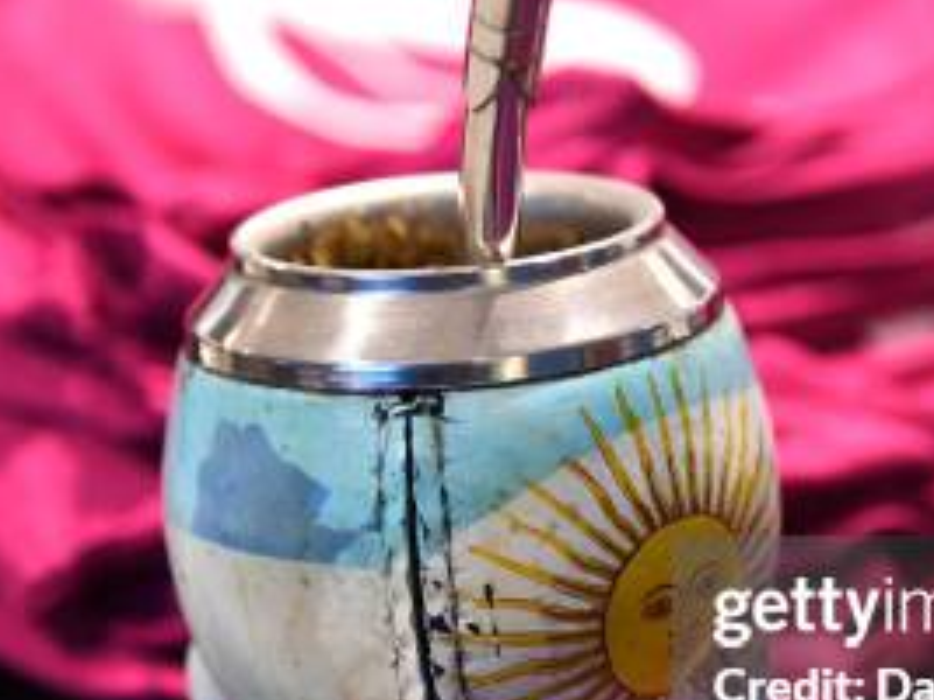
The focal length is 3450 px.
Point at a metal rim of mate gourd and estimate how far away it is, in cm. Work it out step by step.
Position in the image: (453, 306)
Opposite edges: (194, 313), (711, 271)
Span in the image = sqrt((711 - 194)**2 + (313 - 271)**2) = 519 px
Actual span ~ 7.9 cm
Distance from the camera = focal length * actual span / span in the image = 3450 * 7.9 / 519 = 52.5 cm
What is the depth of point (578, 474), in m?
0.522
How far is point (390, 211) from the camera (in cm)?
56.4
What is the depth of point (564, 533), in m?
0.523
